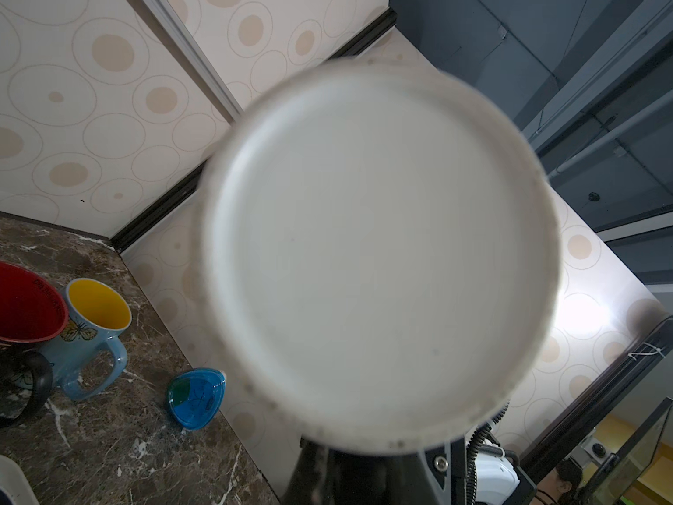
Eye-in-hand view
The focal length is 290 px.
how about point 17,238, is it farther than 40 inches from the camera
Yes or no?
No

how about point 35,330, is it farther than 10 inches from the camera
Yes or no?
Yes

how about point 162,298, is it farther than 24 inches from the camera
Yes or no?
Yes

